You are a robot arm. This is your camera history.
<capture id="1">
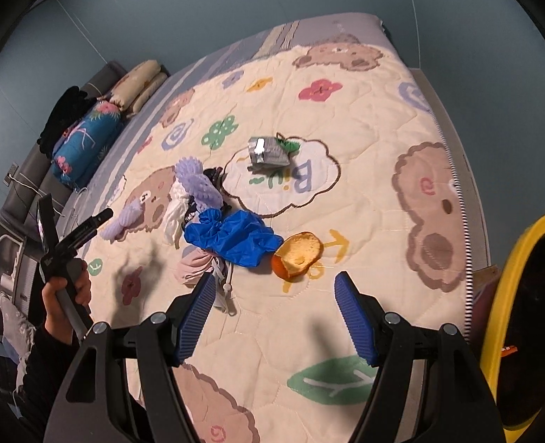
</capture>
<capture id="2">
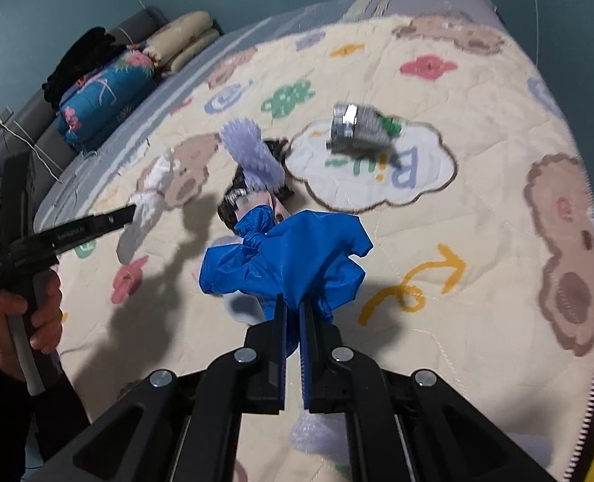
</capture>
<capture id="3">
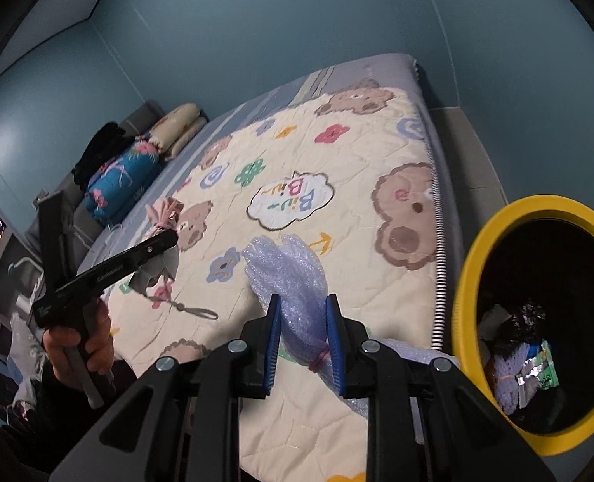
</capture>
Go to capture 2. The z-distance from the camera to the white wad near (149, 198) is 24.6 cm.
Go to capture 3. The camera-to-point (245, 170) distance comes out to 60.5 cm.
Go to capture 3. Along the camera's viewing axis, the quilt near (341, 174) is 39.4 cm out.
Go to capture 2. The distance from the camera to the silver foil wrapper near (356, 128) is 23.4 cm.
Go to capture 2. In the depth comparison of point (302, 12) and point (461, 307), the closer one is point (461, 307).
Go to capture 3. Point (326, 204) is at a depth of 36.9 cm.
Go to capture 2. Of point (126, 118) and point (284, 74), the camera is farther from point (126, 118).
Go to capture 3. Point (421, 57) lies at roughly 103.3 cm from the camera.
